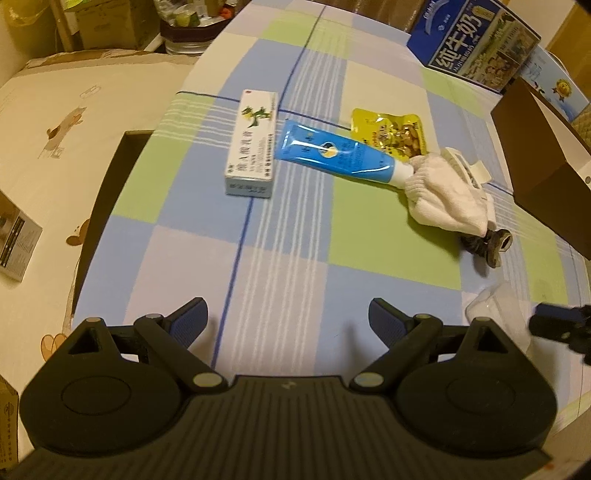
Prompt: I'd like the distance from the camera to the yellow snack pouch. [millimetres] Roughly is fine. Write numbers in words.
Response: two hundred ninety-six millimetres

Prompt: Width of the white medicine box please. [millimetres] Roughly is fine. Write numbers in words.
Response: thirty-nine millimetres

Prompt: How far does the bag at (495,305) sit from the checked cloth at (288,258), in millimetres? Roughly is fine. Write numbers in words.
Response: two hundred thirty-seven millimetres

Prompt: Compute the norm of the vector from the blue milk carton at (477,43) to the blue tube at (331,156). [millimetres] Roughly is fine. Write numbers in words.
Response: four hundred sixty-three millimetres

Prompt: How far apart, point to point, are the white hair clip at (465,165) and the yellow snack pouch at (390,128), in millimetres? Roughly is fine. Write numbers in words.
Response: one hundred nine millimetres

